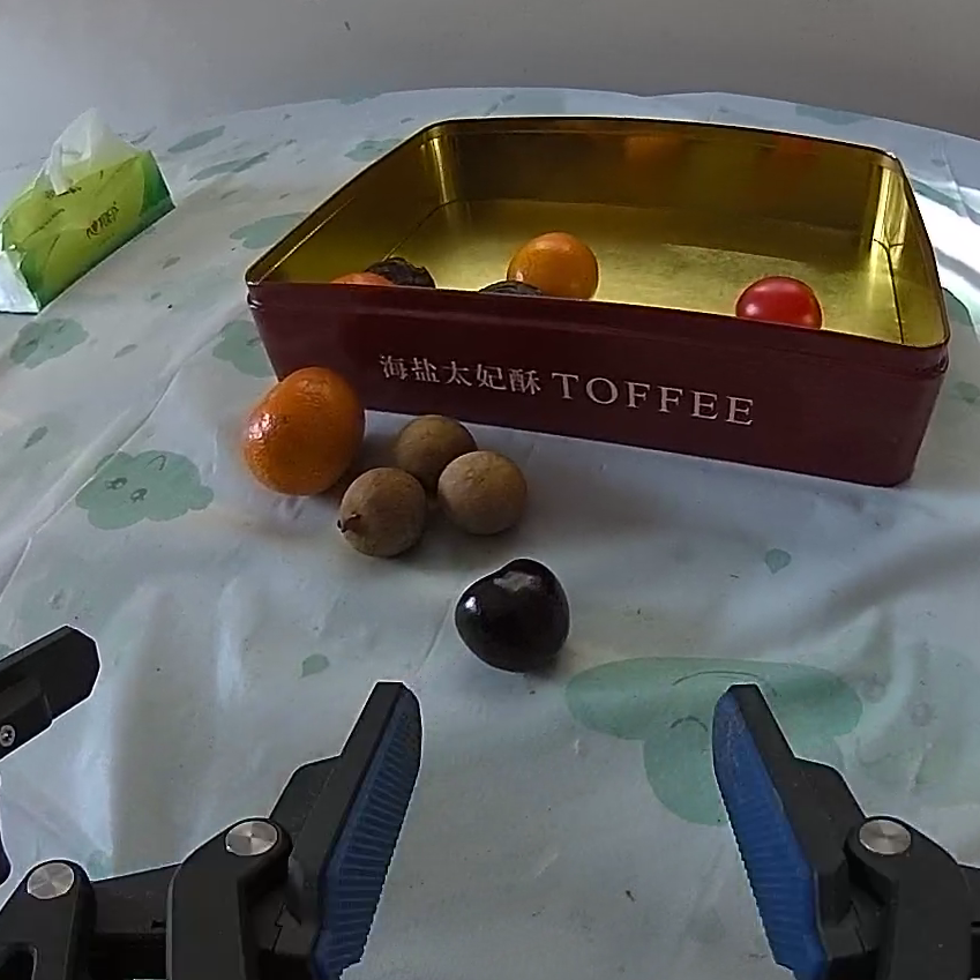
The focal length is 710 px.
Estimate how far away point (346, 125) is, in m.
0.506
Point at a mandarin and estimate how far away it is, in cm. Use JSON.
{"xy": [303, 431], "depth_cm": 19.8}
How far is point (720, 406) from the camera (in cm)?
20.2
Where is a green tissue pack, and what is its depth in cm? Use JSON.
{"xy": [77, 215], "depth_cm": 35.5}
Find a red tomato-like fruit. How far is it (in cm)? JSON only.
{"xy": [780, 304], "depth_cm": 23.2}
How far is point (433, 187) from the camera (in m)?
0.345
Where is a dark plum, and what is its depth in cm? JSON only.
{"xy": [514, 614], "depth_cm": 16.3}
